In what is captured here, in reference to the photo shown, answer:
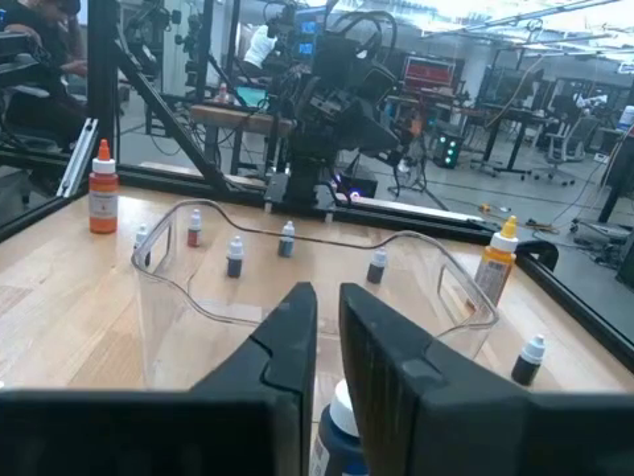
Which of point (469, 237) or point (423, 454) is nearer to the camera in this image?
point (423, 454)

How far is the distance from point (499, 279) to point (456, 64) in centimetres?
377.4

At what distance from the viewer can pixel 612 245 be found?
410.5cm

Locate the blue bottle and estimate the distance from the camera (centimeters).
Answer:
[338,426], 21.2 centimeters

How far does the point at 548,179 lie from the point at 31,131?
4.286 meters

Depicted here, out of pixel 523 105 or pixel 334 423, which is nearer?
pixel 334 423

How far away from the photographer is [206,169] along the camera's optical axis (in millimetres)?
739

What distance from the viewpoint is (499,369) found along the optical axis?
43.6 centimetres

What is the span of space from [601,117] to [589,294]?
1.672m

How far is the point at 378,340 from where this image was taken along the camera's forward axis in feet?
0.242

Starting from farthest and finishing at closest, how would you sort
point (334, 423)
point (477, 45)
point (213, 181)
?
point (477, 45) → point (213, 181) → point (334, 423)

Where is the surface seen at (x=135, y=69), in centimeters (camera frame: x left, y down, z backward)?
(29.5, -27.3, -67.0)

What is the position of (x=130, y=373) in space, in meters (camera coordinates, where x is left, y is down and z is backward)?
(0.147, 0.106, -0.324)

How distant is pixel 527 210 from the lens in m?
4.116

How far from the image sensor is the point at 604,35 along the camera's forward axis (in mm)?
3754

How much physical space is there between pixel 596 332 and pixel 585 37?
4.164 metres

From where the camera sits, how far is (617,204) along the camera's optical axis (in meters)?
4.155

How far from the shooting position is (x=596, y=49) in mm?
3793
